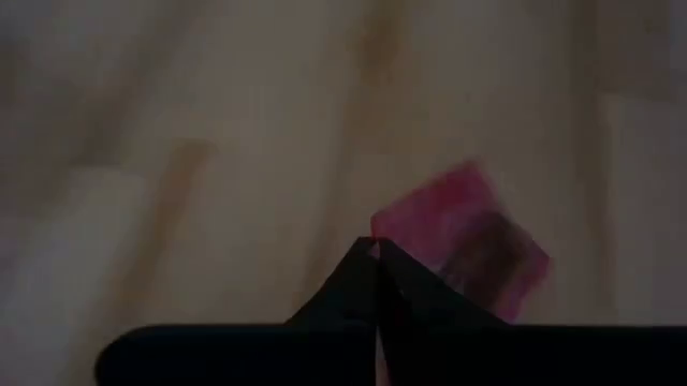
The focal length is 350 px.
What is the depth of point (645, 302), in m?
0.16
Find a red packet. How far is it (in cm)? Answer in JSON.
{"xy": [483, 269], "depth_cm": 15.9}
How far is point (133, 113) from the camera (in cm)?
18.8
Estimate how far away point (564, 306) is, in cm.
15.6
